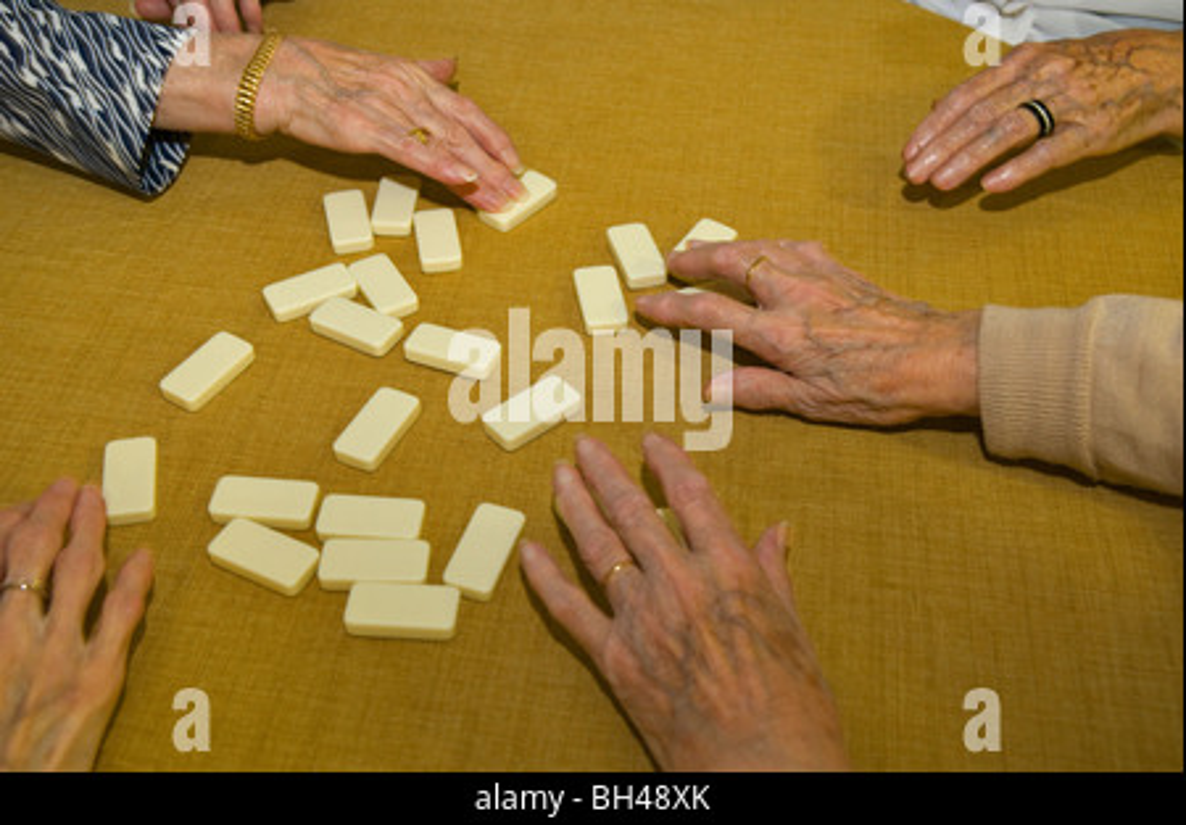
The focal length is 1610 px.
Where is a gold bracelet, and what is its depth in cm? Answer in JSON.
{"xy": [254, 88], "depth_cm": 90.4}
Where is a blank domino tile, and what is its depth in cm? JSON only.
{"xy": [401, 610], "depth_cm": 74.0}
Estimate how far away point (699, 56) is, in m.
1.021
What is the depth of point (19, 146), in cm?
95.0
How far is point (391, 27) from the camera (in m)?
1.035
